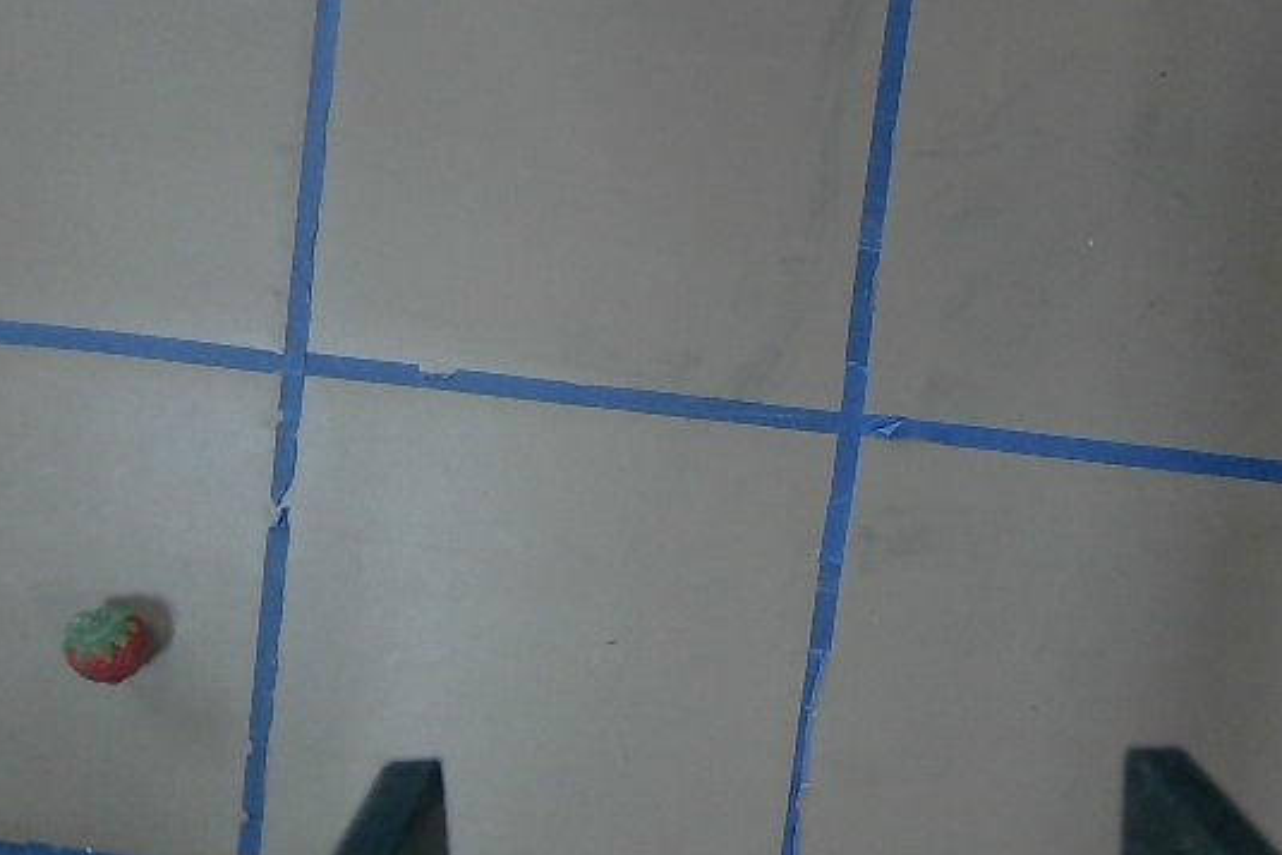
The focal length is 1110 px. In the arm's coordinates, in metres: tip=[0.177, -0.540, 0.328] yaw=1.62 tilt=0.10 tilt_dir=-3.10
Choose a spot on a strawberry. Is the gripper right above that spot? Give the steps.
Strawberry: at (106, 640)
Going straight down, the gripper lands at: (729, 505)
Error right in the picture ≈ -0.264 m
Error up in the picture ≈ -0.050 m
Picture right, in the arm's axes = (cos(yaw), sin(yaw)) = (cos(1.62), sin(1.62)) = (-0.049, 0.999)
Picture up, in the arm's axes = (-sin(yaw), cos(yaw)) = (-0.999, -0.049)
Move = error right × picture right + error up × picture up = -0.264 × (-0.049, 0.999) + (-0.050) × (-0.999, -0.049) = (0.063, -0.261) m
Target = tip + move = (0.177, -0.540) + (0.063, -0.261) = (0.240, -0.801) m
Distance to move = √(0.063² + (-0.261)²) = 0.268 m
Lined up (within 0.02 m)? 0.268 ≥ 0.02, so no
